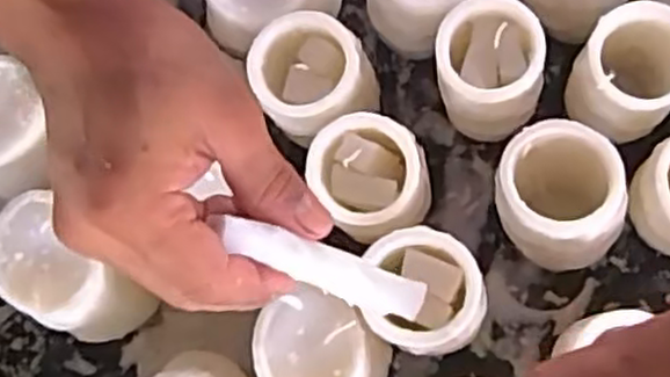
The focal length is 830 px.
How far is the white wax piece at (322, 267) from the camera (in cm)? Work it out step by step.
Opposite edges: (219, 225), (421, 308)
Actual size ≈ 8.9 cm
Size in the image = √((421 - 219)² + (308 - 225)²) = 218 px
Depth = focal length · actual size / size in the image = 830 · 8.9 / 218 = 33.9 cm
